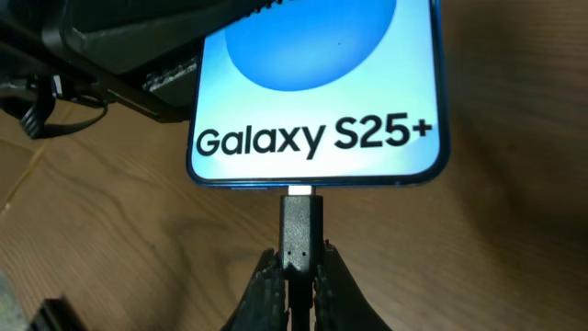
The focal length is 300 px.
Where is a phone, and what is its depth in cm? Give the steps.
Location: (319, 113)
Edge pixels: (196, 95), (443, 90)
Span in the image = sqrt((443 - 196)**2 + (95 - 90)**2) = 247 px
True span ~ 7.4 cm
Distance from the camera = focal length * true span / span in the image = 300 * 7.4 / 247 = 9.0 cm
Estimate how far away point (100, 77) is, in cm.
11.1
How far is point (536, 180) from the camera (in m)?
0.221
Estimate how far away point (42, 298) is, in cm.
44.2
